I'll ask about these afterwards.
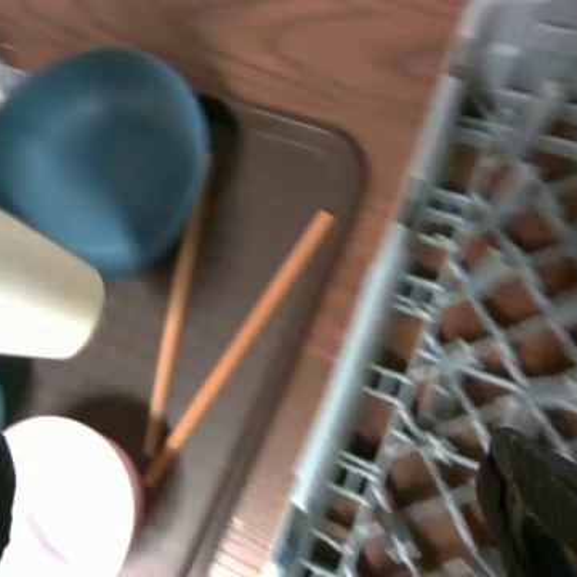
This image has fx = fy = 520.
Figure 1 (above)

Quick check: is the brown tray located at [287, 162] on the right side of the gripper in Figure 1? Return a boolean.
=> True
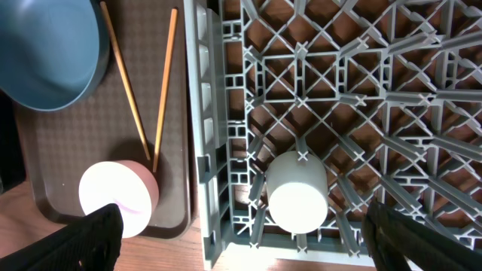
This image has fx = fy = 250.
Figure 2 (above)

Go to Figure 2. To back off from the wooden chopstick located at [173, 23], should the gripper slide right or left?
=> right
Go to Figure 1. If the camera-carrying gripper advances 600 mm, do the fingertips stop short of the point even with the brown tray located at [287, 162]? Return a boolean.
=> False
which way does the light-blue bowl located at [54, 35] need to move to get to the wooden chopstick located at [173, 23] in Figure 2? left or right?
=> right
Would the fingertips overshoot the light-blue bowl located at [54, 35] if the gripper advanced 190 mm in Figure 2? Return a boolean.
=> False
